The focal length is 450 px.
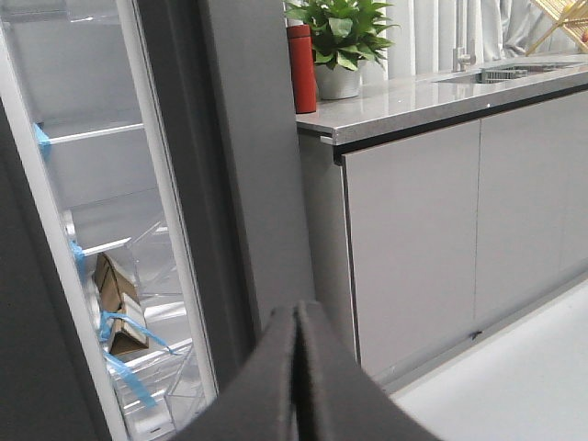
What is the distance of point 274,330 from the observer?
3.89 inches

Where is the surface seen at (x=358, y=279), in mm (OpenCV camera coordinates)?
(192, 198, 1283)

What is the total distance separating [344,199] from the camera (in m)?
1.169

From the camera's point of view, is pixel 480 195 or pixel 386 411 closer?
pixel 386 411

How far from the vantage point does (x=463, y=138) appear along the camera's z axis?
1354mm

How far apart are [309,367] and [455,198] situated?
1427 millimetres

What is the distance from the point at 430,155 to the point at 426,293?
0.448 meters

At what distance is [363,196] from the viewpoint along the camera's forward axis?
4.028 ft

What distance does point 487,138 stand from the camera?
1401mm

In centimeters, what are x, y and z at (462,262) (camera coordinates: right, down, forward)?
(56.9, 17.4, 150.8)

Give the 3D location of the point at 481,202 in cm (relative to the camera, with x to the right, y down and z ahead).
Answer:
(62.1, -2.4, 148.0)

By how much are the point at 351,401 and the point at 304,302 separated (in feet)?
0.149

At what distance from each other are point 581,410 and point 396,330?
0.500 meters

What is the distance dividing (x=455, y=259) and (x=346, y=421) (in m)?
1.521

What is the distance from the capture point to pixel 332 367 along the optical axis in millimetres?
82

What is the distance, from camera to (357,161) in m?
1.176

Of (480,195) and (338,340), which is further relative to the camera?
(480,195)

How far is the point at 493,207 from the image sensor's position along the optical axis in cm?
151.7

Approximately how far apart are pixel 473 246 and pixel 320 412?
5.170 ft

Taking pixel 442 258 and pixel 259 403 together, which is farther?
pixel 442 258

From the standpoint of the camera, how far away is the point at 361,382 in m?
0.079
